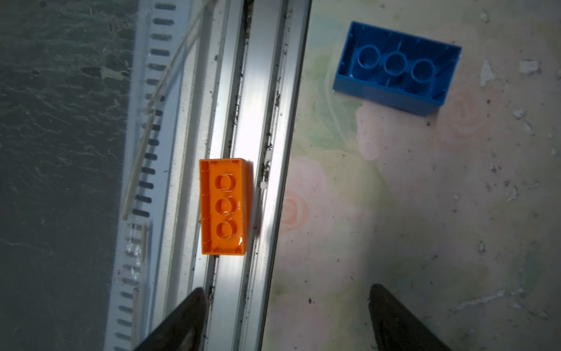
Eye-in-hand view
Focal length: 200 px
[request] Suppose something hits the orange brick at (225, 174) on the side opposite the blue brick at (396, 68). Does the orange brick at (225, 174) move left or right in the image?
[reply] Right.
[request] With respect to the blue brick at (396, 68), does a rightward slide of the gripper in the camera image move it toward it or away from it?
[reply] Toward it.
